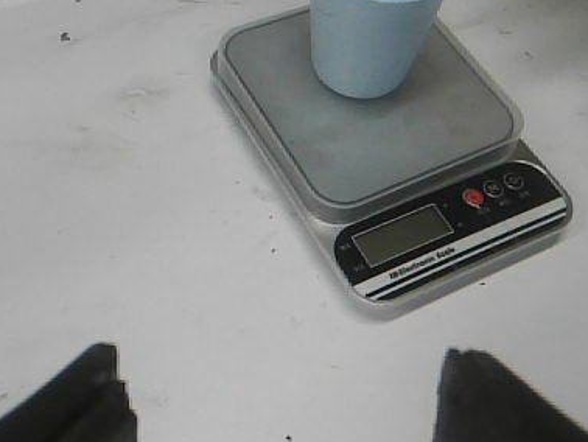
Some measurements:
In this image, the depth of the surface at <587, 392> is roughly 39.3 cm.
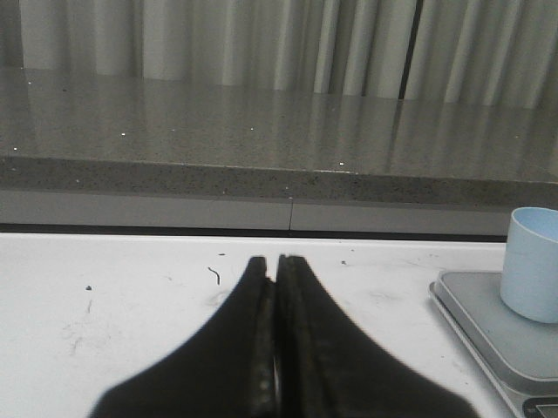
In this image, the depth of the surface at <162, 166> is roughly 50.3 cm.
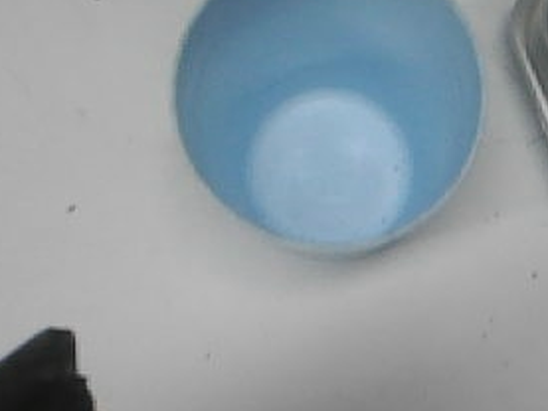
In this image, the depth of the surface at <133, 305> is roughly 30.5 cm.
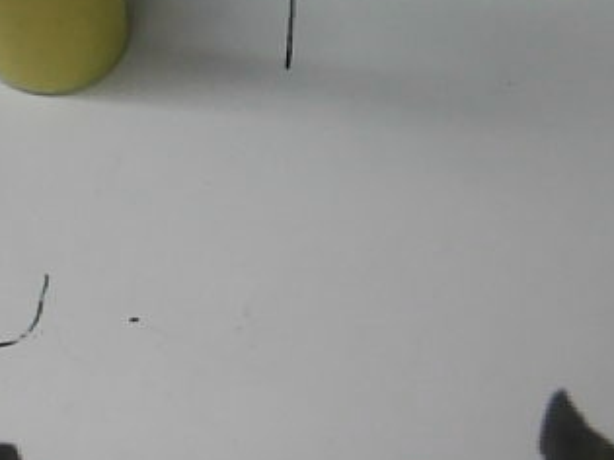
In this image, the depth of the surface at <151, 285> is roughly 35.8 cm.
